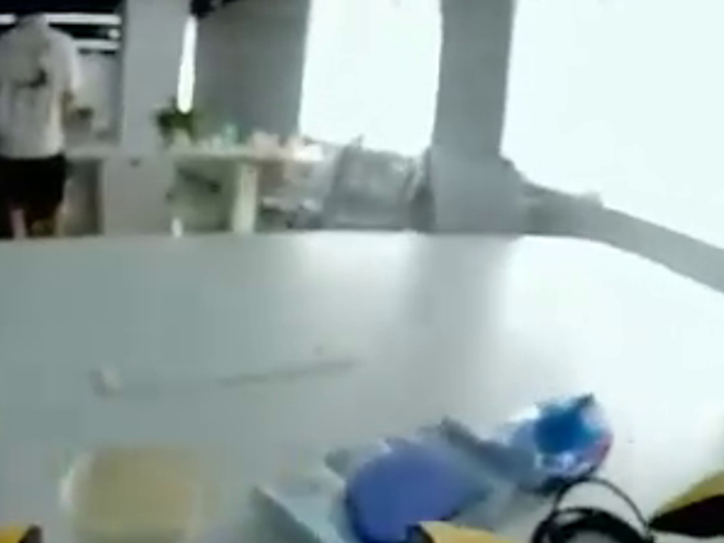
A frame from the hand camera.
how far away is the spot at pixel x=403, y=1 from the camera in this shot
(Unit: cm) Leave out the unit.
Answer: 352
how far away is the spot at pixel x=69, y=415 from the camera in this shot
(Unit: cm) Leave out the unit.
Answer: 38
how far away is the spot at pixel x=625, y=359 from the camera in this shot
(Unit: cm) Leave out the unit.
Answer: 75
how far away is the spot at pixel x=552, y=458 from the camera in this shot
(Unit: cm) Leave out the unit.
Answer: 43
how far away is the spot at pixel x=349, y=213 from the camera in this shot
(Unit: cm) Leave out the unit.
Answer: 270
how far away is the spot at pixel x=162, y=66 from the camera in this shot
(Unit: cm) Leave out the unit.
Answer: 512
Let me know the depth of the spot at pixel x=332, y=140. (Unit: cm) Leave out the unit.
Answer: 432
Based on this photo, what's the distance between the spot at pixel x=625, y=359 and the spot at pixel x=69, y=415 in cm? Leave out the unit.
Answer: 77
